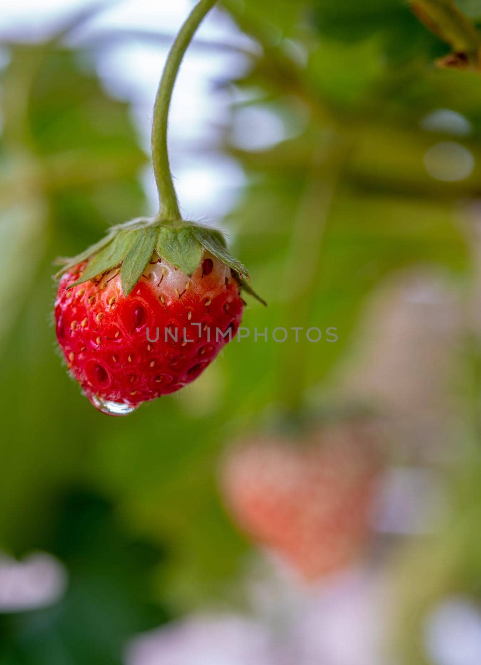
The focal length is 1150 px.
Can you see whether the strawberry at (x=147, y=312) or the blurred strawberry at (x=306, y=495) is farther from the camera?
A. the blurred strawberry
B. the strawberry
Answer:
A
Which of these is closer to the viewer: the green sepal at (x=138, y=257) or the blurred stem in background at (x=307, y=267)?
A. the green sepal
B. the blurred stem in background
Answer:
A
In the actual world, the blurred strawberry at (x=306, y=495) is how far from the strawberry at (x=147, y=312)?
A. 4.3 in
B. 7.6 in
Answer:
A
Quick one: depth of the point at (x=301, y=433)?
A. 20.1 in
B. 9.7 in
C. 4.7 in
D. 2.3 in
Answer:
B
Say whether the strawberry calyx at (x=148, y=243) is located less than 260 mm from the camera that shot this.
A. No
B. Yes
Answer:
B
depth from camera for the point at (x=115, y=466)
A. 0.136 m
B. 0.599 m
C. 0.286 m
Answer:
C
